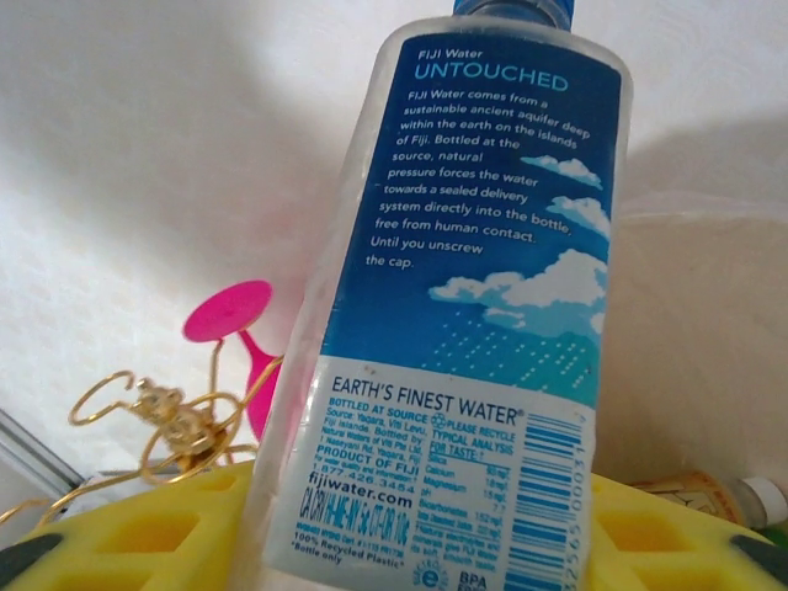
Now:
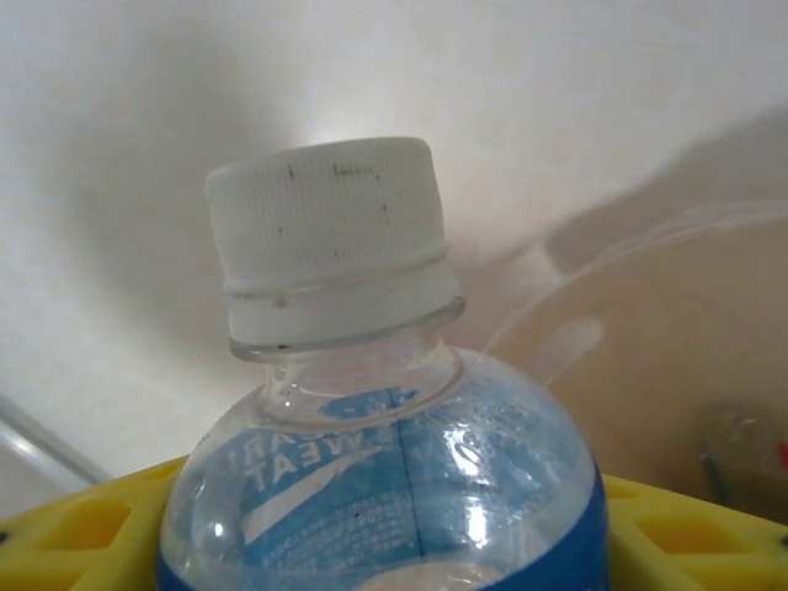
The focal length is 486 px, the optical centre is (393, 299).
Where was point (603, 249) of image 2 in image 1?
hidden
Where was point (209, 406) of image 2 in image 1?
[94, 305]
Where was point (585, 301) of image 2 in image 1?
hidden
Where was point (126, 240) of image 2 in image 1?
[17, 82]
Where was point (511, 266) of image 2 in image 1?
hidden
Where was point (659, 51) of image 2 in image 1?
[671, 23]
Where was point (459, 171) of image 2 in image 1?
hidden
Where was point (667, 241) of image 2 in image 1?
[628, 221]
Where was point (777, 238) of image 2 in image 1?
[728, 238]
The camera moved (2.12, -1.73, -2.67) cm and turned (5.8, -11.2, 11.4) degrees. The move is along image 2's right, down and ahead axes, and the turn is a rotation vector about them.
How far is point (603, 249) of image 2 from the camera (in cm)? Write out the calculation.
Match in image 1: hidden, so can't triangulate
Estimated depth ≈ 36.4 cm
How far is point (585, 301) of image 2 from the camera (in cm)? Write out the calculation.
Match in image 1: hidden, so can't triangulate
Estimated depth ≈ 32.4 cm
